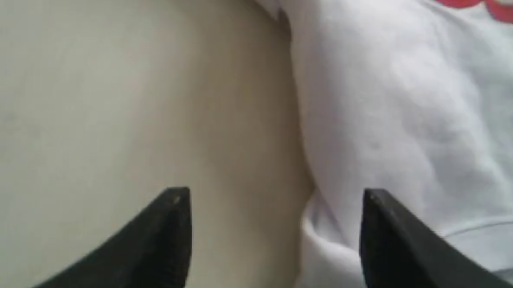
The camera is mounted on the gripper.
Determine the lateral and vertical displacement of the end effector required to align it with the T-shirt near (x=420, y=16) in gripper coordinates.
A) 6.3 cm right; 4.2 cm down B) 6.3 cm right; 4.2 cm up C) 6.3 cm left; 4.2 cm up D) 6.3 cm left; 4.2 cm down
B
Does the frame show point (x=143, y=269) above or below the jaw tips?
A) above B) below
B
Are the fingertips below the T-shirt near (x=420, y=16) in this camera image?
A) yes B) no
A
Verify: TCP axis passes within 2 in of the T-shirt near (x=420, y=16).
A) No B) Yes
A
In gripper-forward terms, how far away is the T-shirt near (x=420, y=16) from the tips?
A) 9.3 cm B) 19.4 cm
A
